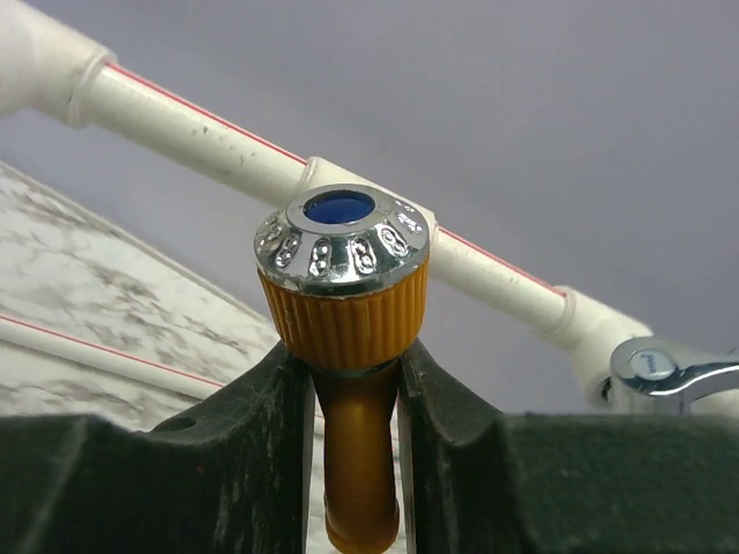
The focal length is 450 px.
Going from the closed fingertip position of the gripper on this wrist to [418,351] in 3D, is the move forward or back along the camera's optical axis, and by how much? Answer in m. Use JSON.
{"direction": "back", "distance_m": 0.032}

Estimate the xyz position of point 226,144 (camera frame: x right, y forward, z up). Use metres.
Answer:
(-0.059, 0.181, 0.055)

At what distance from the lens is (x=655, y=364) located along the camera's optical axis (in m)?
0.18

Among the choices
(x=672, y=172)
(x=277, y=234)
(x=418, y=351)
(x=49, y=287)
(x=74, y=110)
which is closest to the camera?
(x=277, y=234)

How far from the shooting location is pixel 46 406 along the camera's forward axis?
43.8 cm

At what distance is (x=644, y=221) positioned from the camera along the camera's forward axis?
54.0 cm

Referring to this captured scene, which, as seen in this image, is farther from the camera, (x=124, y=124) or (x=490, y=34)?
(x=490, y=34)

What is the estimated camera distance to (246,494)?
2.48 inches

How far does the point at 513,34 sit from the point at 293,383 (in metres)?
0.50

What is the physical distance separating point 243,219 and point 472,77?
35.7cm

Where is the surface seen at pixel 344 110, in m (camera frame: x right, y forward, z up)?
(-0.035, 0.548, 0.206)

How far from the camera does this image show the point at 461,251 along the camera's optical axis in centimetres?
21.5

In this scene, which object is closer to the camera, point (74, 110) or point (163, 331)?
point (74, 110)

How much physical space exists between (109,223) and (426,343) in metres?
0.52

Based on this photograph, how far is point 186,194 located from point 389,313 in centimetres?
62.8

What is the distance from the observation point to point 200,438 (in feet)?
0.21

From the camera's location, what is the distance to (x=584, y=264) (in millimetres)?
579

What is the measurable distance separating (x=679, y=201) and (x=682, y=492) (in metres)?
0.60

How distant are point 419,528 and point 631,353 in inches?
6.29

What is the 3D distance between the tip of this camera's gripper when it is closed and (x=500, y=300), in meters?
0.10

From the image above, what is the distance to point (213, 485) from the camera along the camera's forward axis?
0.05 metres

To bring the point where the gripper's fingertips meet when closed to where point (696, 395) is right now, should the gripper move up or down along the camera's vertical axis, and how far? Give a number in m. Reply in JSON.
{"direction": "down", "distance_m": 0.026}

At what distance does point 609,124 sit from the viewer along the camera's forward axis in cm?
49.7

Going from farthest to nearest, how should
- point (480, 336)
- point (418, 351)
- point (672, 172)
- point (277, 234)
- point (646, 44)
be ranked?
point (480, 336)
point (672, 172)
point (646, 44)
point (418, 351)
point (277, 234)

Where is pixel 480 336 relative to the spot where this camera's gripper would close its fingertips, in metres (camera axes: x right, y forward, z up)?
(0.162, 0.508, -0.062)

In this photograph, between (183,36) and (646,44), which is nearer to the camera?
(646,44)

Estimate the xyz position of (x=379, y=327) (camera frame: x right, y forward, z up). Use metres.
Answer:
(0.001, 0.093, -0.010)
